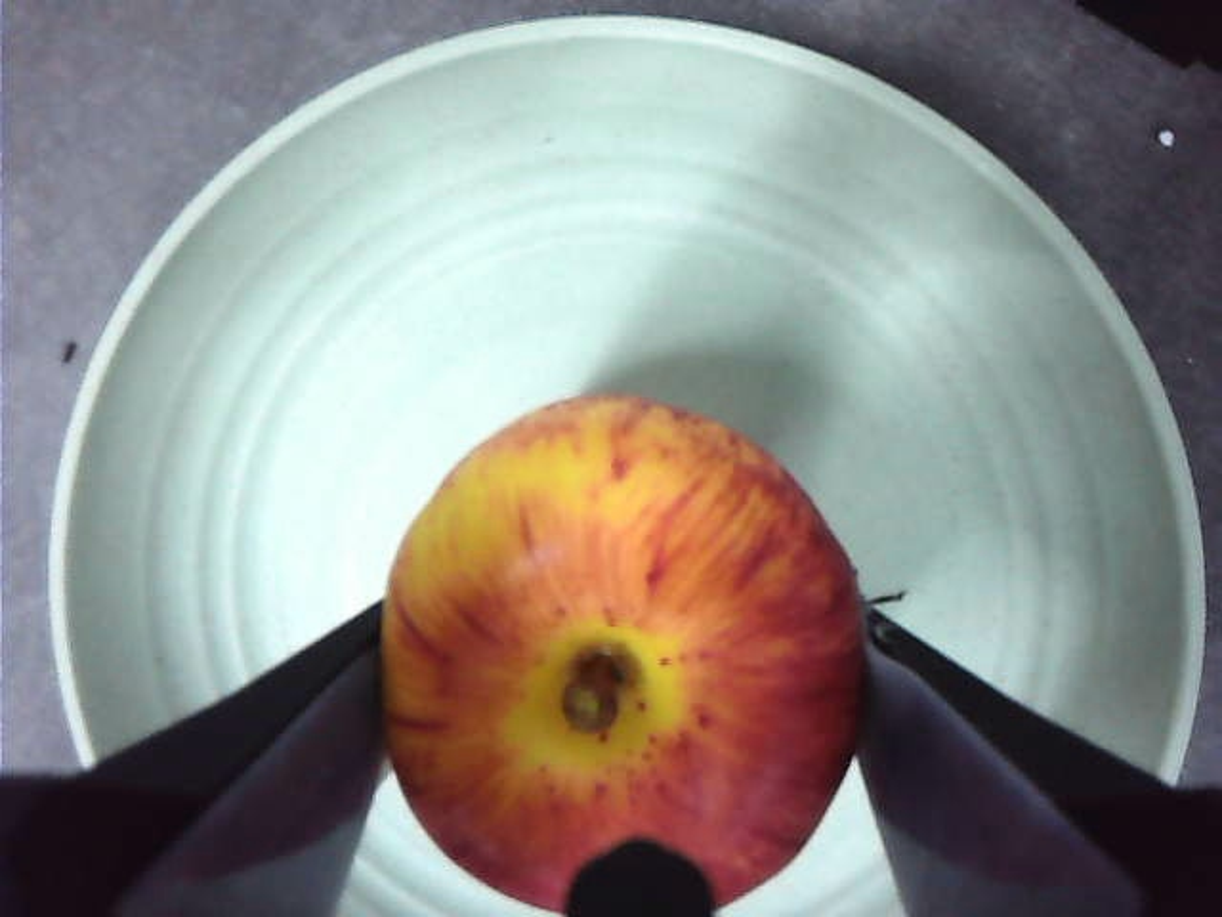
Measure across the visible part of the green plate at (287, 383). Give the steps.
True span: about 18.4 cm
Edge pixels: (87, 384), (1166, 401)
Span in pixels = sqrt((1166 - 87)^2 + (401 - 384)^2) = 1079 px
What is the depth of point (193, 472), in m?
0.166
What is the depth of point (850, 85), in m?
0.140
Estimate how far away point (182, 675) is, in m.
0.168
